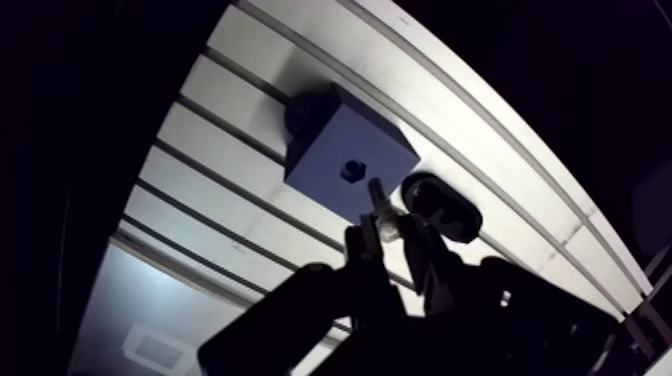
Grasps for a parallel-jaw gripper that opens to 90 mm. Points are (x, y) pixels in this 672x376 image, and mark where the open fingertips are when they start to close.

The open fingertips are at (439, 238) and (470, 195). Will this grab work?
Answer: Yes

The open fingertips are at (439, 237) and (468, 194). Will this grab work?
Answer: Yes

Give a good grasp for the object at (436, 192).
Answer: [[433, 233], [463, 190]]

